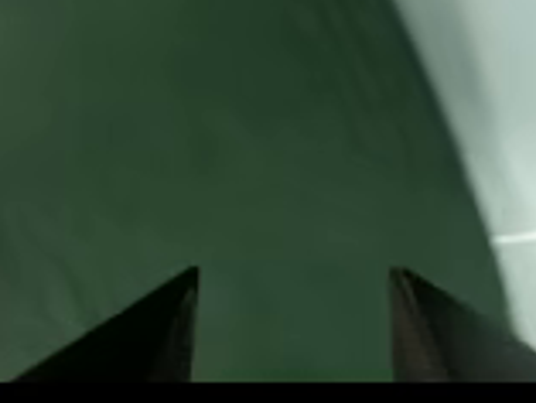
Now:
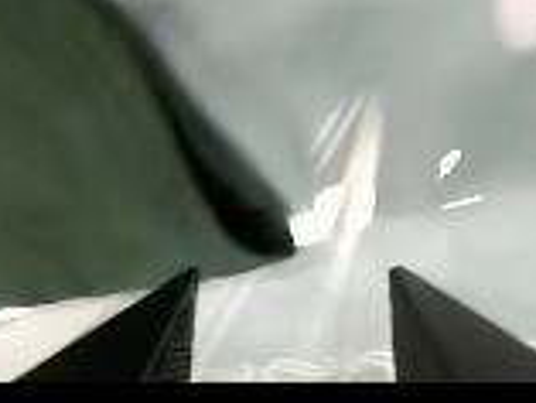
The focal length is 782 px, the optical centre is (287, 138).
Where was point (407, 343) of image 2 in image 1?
on the gripper
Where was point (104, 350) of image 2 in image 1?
on the gripper
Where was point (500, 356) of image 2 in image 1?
on the gripper
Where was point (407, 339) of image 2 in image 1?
on the gripper
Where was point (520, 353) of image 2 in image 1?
on the gripper
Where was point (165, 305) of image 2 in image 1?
on the gripper
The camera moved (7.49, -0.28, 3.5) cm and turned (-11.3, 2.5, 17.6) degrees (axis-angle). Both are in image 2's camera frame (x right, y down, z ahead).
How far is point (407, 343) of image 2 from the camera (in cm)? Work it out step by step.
Same point in image 1: it moves with the camera, so can't triangulate
Depth by eye ≈ 17.6 cm
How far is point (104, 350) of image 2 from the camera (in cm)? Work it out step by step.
Same point in image 1: it moves with the camera, so can't triangulate
Depth by eye ≈ 14.1 cm
